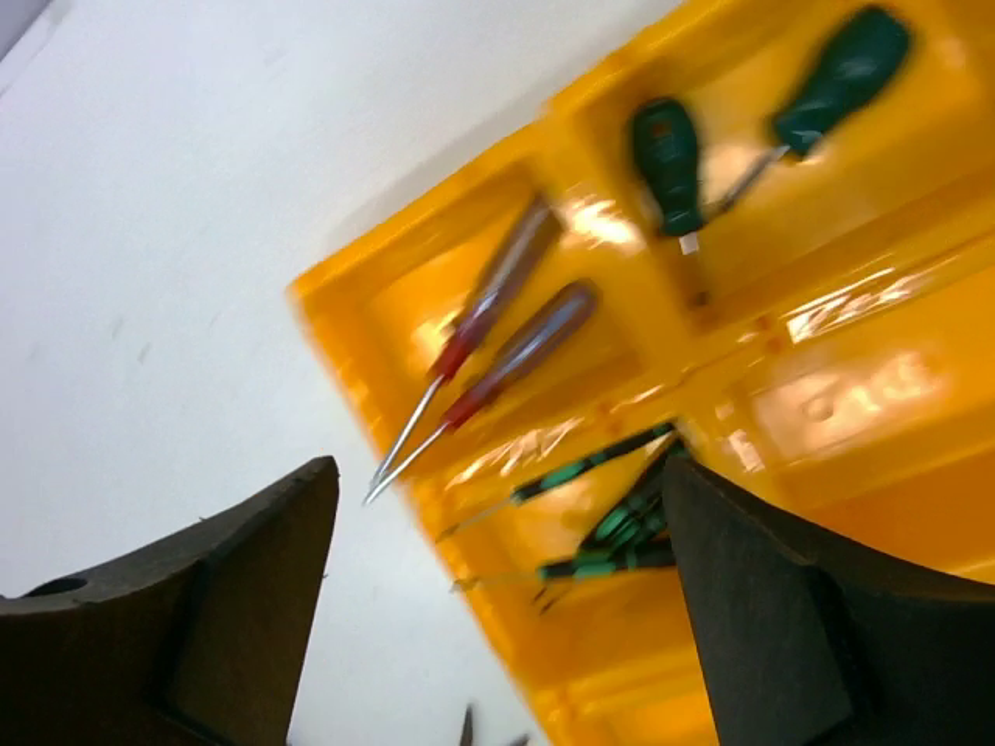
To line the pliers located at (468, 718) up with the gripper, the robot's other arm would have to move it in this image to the right.
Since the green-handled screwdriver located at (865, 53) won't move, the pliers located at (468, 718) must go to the right in the image to meet it.
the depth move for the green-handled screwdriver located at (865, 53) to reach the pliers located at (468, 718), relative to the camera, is farther
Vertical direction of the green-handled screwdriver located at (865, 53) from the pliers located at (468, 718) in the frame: up
